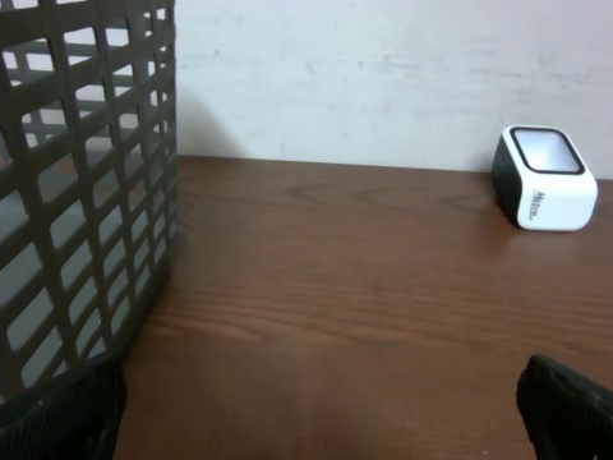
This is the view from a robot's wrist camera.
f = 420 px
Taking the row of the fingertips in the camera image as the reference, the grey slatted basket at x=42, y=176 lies above it.
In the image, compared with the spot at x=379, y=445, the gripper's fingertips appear higher.
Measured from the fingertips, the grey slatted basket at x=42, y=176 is 0.154 m away.
